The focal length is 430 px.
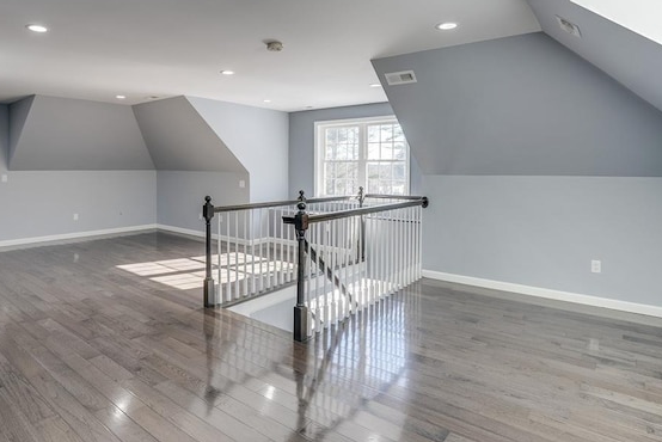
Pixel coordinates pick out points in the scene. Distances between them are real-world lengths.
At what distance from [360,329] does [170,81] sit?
3.89 meters

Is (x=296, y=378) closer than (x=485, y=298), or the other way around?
(x=296, y=378)

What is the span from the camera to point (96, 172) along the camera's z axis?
8353mm

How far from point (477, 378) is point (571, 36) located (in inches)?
94.1

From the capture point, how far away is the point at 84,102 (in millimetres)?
6915

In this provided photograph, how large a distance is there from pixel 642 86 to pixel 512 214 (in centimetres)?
194

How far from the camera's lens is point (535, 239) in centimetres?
466

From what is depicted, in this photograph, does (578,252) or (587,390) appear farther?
(578,252)

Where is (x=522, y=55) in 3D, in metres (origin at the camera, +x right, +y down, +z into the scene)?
(1.60, -1.38, 3.63)

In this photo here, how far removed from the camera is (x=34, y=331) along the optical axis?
11.5 ft

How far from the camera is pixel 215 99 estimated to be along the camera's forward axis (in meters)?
6.83

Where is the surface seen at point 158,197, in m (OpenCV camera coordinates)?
(-3.69, -0.50, 9.28)

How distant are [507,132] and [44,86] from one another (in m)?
5.79

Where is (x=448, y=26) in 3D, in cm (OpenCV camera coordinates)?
(89, -146, 328)

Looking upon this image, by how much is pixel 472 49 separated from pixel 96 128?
642 centimetres

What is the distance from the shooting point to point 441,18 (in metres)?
3.11

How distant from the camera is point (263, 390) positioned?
2.60 meters

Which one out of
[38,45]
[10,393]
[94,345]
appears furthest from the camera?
[38,45]

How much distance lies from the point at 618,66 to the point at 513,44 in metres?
0.85

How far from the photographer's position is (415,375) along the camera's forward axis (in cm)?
280

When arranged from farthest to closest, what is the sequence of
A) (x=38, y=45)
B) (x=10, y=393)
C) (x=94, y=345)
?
1. (x=38, y=45)
2. (x=94, y=345)
3. (x=10, y=393)

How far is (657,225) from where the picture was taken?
4.03 metres

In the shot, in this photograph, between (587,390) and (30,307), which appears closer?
(587,390)
